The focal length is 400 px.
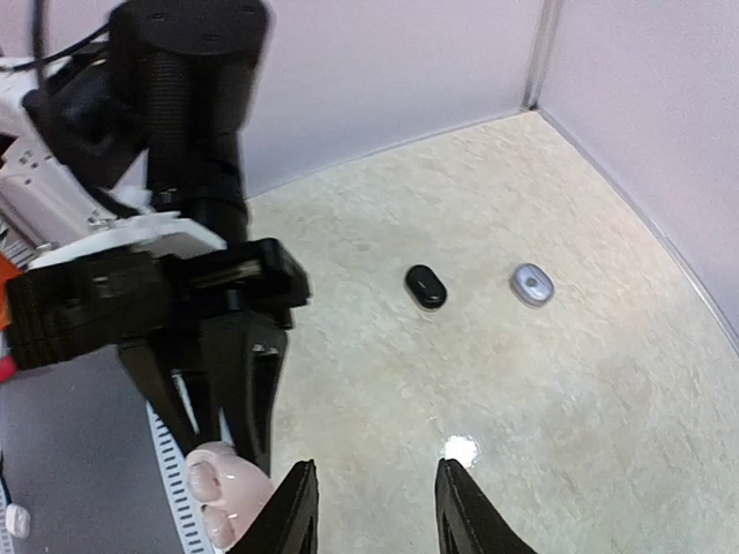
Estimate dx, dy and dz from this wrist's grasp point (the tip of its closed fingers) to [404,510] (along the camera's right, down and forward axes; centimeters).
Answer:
(3.6, 20.8, 28.9)

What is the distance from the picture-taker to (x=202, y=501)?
127 millimetres

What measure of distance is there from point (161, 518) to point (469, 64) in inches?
34.01

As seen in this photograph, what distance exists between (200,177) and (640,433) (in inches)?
21.51

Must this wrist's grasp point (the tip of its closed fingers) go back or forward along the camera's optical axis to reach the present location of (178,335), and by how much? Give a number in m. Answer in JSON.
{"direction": "forward", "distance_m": 0.073}

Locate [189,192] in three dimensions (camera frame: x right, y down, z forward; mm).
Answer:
(-87, -40, 172)

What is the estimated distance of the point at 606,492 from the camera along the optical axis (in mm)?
367

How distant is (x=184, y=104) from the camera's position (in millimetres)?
140

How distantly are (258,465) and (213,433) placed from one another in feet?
0.12

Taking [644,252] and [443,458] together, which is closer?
[443,458]

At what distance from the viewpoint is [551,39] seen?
2.051ft

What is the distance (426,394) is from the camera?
45.3cm

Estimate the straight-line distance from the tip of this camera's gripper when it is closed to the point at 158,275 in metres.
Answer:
0.09

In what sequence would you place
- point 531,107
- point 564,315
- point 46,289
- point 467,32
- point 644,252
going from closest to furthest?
1. point 46,289
2. point 564,315
3. point 644,252
4. point 467,32
5. point 531,107

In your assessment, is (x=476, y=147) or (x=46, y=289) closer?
(x=46, y=289)

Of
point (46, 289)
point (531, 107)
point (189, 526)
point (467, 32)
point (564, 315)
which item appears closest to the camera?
point (46, 289)

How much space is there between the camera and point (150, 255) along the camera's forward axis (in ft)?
0.36

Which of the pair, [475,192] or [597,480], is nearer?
[597,480]

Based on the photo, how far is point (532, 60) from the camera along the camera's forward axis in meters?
0.68

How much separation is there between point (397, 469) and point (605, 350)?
1.034 feet

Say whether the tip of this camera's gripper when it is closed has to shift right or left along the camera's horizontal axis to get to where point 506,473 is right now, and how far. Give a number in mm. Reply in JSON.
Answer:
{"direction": "right", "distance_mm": 154}

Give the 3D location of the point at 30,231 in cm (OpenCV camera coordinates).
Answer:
(-58.6, -7.6, 49.8)

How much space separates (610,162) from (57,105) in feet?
2.63

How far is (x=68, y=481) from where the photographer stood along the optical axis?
15.33 inches

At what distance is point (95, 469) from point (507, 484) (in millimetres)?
534

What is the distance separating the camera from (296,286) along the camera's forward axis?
0.18 meters

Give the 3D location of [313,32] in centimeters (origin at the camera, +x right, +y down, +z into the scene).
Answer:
(-8.3, -34.9, 48.9)
